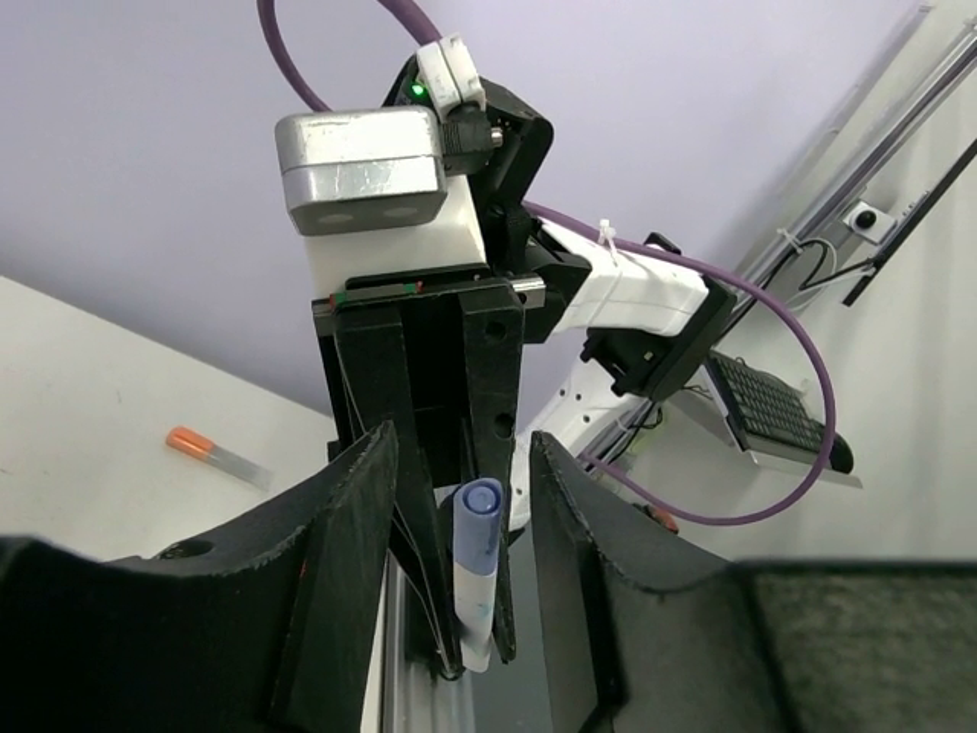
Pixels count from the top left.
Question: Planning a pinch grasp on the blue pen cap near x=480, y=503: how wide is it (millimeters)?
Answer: Roughly 11 mm.

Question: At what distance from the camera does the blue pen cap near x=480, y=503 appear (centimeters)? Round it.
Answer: The camera is 14 cm from the blue pen cap near x=480, y=503.

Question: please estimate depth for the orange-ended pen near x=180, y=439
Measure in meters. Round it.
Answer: About 0.64 m.

